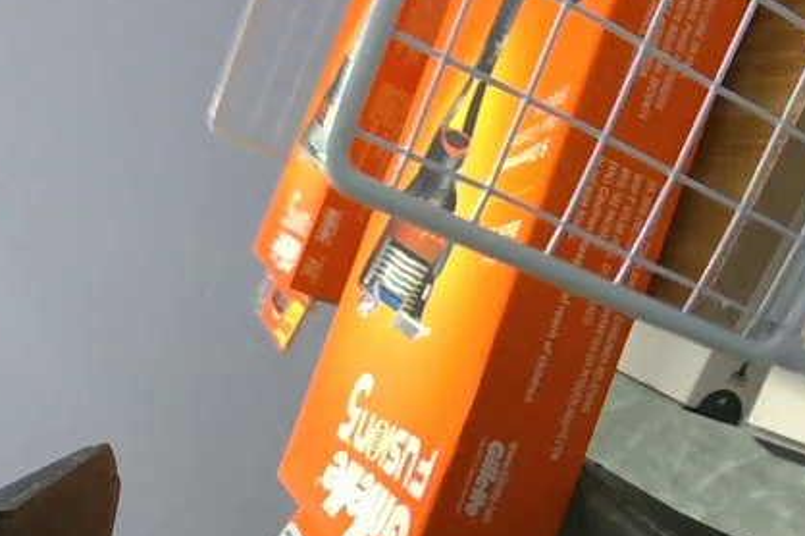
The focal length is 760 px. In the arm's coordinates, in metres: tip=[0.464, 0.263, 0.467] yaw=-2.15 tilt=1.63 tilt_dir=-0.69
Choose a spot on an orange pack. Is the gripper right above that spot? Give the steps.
Orange pack: at (440, 440)
Spot straight below the gripper: (344, 469)
Gap right in the picture ≈ 0.029 m
Gap up in the picture ≈ -0.015 m (as if seen from straight overhead; perspective puts the point's pixel above the landing spot)
Picture right, in the arm's axes = (cos(yaw), sin(yaw)) = (cos(-2.15), sin(-2.15)) = (-0.547, -0.837)
Picture up, in the arm's axes = (-sin(yaw), cos(yaw)) = (0.837, -0.547)
Move = gap right × picture right + gap up × picture up = 0.029 × (-0.547, -0.837) + (-0.015) × (0.837, -0.547) = (-0.028, -0.016) m
Goal = tip + move = (0.464, 0.263) + (-0.028, -0.016) = (0.436, 0.247) m
Distance to move = √((-0.028)² + (-0.016)²) = 0.032 m
Lined up (within 0.02 m)? 0.032 ≥ 0.02, so no
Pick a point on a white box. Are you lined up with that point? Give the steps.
White box: at (717, 384)
Spot straight below the gripper: (344, 469)
Gap right in the picture ≈ -0.018 m (as if seen from straight overhead; perspective puts the point's pixel right of the landing spot)
Gap up in the picture ≈ 0.116 m
Picture right, in the arm's axes = (cos(yaw), sin(yaw)) = (cos(-2.15), sin(-2.15)) = (-0.547, -0.837)
Picture up, in the arm's axes = (-sin(yaw), cos(yaw)) = (0.837, -0.547)
Move = gap right × picture right + gap up × picture up = -0.018 × (-0.547, -0.837) + 0.116 × (0.837, -0.547) = (0.107, -0.048) m
Goal = tip + move = (0.464, 0.263) + (0.107, -0.048) = (0.571, 0.215) m
Distance to move = √(0.107² + (-0.048)²) = 0.117 m
Lined up (within 0.02 m)? 0.117 ≥ 0.02, so no
